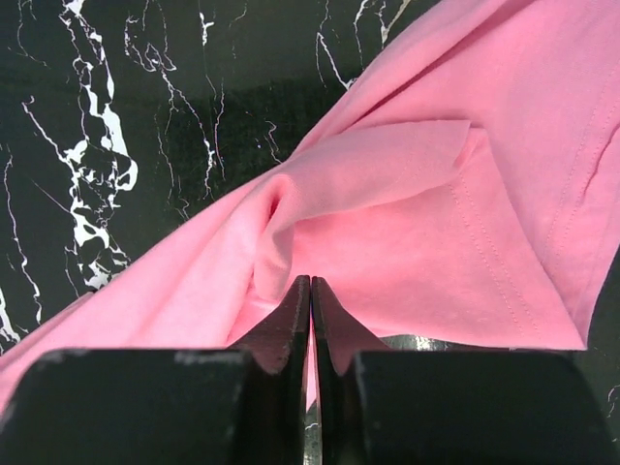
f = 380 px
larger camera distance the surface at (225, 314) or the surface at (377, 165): the surface at (225, 314)
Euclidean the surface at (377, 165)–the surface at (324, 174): 2.3 cm
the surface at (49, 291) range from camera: 26.8 cm
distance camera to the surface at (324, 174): 15.2 cm
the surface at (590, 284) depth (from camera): 18.3 cm
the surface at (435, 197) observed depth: 18.3 cm
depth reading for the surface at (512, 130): 17.4 cm
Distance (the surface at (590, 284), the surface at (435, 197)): 8.7 cm
